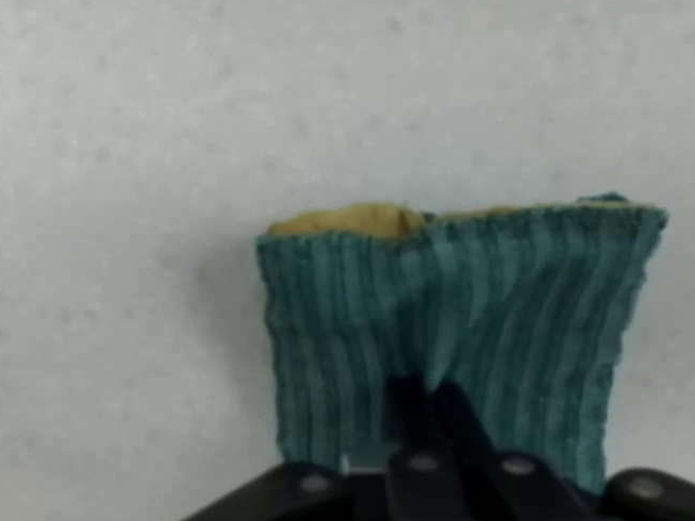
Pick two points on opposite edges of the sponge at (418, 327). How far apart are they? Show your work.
Actual span ≈ 7.3 cm
Edges: (264, 314), (620, 344)
Span in the image = √((620 − 264)² + (344 − 314)²) = 357 px
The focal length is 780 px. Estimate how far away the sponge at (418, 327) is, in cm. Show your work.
Distance = focal length × actual span ÷ span in the image = 780 × 7.3 ÷ 357 = 15.9 cm
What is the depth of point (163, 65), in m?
0.170
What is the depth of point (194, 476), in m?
0.194
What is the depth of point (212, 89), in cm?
17.1
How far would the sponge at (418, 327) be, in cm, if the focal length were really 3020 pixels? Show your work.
Distance = focal length × actual span ÷ span in the image = 3020 × 7.3 ÷ 357 = 61.8 cm
